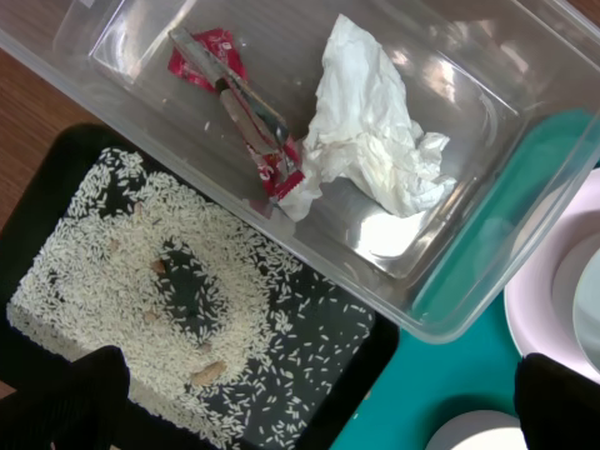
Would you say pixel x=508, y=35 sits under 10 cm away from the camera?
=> Nope
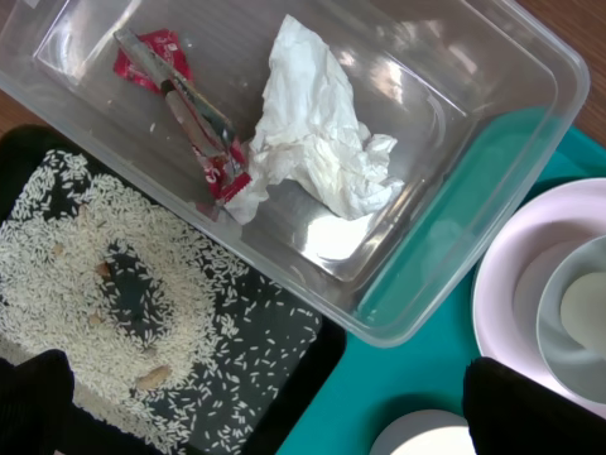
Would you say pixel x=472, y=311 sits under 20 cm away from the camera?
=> Nope
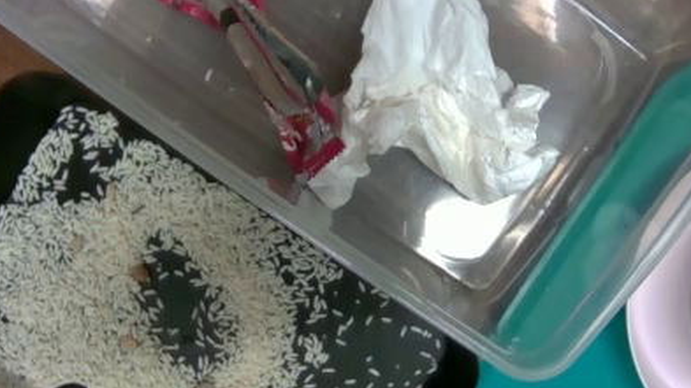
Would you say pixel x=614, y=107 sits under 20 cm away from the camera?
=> Nope
